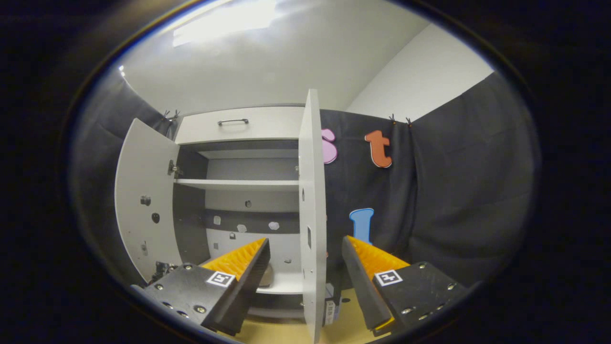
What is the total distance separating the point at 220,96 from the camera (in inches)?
58.11

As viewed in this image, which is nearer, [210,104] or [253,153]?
[253,153]

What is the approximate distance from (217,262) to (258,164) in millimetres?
631

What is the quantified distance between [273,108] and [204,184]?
0.378m

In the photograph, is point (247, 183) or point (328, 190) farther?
point (328, 190)

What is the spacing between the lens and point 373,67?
118.1 centimetres

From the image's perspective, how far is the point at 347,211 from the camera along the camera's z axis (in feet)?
2.371

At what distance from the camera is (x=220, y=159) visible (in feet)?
2.186

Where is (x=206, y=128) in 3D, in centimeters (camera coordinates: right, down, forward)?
(-34.6, -18.3, 42.8)

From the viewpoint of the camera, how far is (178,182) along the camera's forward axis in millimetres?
410

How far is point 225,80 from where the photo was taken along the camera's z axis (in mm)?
1219

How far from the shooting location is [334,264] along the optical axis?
66.2cm

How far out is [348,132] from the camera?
2.708 ft

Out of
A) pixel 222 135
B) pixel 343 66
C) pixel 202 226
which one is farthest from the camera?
pixel 343 66

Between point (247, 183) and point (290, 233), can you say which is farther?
point (290, 233)

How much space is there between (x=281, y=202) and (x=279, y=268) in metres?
0.384

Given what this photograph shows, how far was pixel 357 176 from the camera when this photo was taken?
2.497 feet

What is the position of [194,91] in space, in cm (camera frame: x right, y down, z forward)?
(-137.9, -117.1, 123.0)

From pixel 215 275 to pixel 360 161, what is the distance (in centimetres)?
81.5

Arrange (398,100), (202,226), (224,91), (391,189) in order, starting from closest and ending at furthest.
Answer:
1. (202,226)
2. (391,189)
3. (398,100)
4. (224,91)

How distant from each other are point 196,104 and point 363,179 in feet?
7.379

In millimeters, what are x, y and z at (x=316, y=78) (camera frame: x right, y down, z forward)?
(120, -1278, 1434)

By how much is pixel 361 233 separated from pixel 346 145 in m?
0.543
